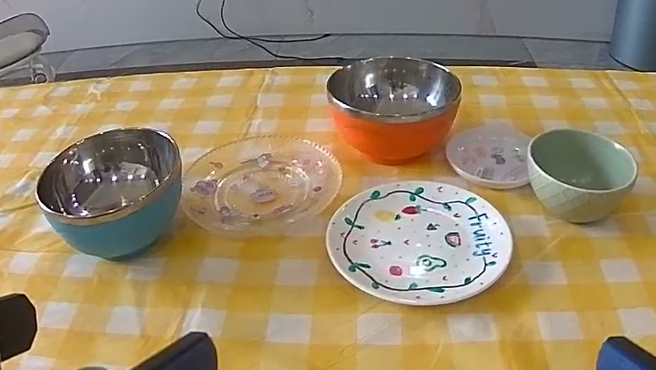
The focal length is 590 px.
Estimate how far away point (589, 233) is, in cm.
48.8
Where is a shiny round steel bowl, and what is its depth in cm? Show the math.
Location: (389, 89)
Endpoints: (327, 90), (461, 90)
Apparent size = 461 − 327 = 134 px
Actual size ≈ 12.8 cm
Distance from the camera = focal length × actual size / apparent size = 590 × 12.8 / 134 = 56.4 cm
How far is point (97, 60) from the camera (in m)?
1.736
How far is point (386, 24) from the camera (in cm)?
184.2
